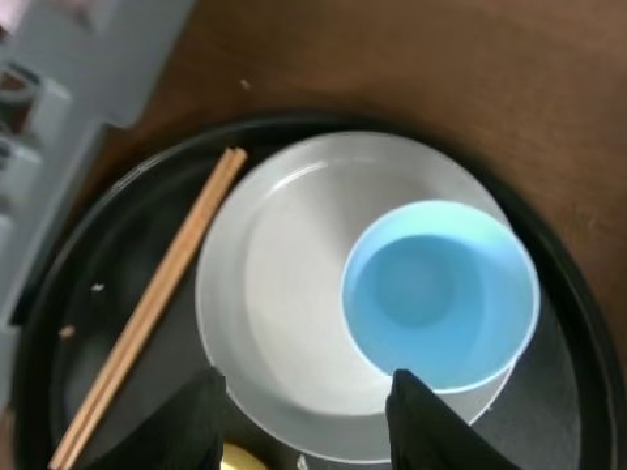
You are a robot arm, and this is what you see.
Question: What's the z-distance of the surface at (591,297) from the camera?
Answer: about 9.2in

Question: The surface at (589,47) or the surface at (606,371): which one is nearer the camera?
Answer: the surface at (606,371)

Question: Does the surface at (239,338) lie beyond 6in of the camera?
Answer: yes

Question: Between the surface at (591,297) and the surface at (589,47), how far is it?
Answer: about 6.1in

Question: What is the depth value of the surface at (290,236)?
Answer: about 10.7in

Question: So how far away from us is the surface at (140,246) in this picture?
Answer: about 11.2in

